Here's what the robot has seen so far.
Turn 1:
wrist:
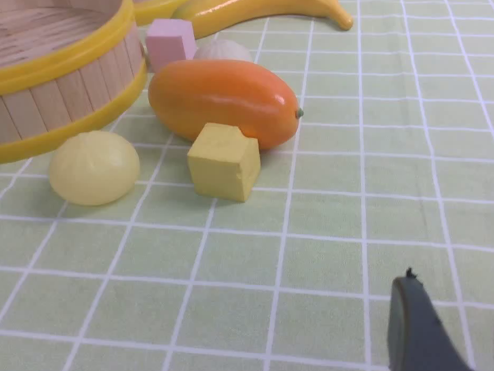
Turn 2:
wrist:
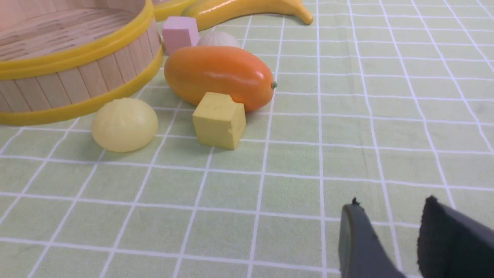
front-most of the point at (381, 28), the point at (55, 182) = The point at (55, 182).
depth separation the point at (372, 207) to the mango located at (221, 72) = 56mm.
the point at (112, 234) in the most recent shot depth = 259mm.
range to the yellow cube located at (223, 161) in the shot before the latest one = 294mm.
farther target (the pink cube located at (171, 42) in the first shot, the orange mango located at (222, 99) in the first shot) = The pink cube.
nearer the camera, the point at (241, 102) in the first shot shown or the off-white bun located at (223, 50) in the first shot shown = The point at (241, 102) in the first shot shown.
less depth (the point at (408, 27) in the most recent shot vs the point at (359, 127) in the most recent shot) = The point at (359, 127) in the most recent shot.
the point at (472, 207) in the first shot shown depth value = 286mm.
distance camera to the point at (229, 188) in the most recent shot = 281mm.
